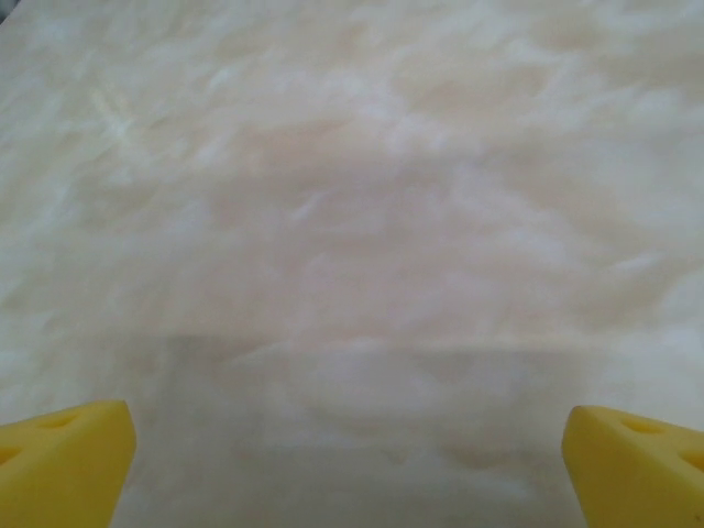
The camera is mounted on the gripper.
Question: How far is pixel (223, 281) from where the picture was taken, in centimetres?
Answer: 15.9 centimetres.

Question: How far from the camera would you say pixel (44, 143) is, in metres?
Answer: 0.215 metres.

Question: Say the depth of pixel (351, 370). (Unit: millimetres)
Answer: 135 millimetres.

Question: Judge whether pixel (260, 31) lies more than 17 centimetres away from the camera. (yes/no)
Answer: Yes.

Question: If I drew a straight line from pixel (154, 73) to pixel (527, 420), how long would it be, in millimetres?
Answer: 247 millimetres.

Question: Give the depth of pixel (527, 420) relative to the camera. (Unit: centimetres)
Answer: 12.1 centimetres.

